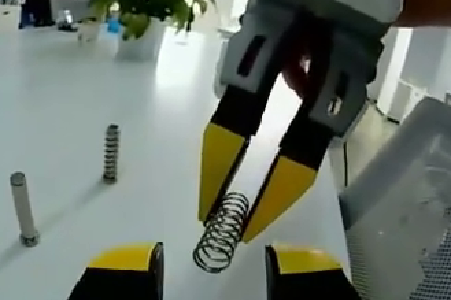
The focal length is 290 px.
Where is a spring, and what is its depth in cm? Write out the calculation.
Pixel: (225, 226)
Edges: (204, 224), (240, 239)
Size in the image = sqrt((240 - 204)**2 + (239 - 224)**2) = 39 px
Actual size ~ 1.9 cm
Distance from the camera = focal length * actual size / size in the image = 290 * 1.9 / 39 = 14.1 cm
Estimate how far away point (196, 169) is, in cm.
33.3
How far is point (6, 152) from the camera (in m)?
0.27
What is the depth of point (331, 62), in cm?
14.5
